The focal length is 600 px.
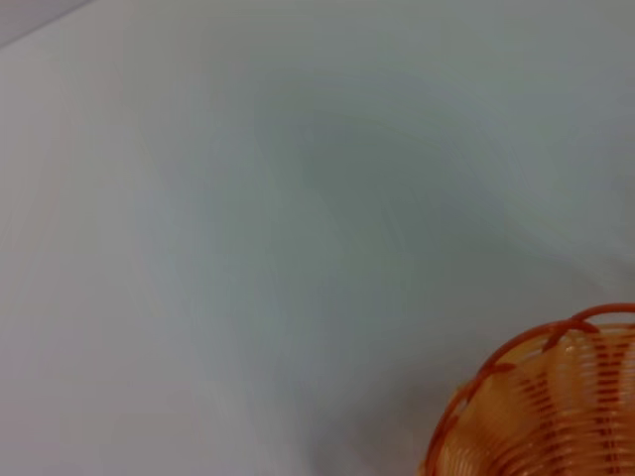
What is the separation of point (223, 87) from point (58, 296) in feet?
0.394

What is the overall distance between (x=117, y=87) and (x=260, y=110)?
0.066m

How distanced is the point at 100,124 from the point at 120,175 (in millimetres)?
28

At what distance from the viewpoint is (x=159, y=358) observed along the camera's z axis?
0.738 feet

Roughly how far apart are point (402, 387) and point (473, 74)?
163 mm

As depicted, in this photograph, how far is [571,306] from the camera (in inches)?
9.88

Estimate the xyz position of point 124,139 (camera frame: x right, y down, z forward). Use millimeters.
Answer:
(-81, -45, 266)

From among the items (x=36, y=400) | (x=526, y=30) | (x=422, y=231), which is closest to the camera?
(x=36, y=400)

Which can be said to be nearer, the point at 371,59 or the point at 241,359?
the point at 241,359

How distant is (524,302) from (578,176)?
0.073 m

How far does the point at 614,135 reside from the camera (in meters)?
0.294

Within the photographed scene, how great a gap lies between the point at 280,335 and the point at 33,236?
106 millimetres

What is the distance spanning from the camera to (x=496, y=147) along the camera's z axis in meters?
0.284

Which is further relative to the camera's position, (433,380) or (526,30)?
(526,30)

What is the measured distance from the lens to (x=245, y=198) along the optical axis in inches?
10.19

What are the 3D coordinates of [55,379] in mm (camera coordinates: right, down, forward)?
(-91, 50, 218)

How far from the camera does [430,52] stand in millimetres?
307

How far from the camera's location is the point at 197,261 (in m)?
0.244

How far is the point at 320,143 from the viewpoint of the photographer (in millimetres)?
275

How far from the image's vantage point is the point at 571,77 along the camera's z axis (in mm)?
308

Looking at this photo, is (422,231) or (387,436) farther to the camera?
(422,231)

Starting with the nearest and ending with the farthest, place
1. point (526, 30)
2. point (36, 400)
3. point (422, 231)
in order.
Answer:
point (36, 400) < point (422, 231) < point (526, 30)

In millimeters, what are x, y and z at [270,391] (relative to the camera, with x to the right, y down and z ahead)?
(-15, 56, 223)
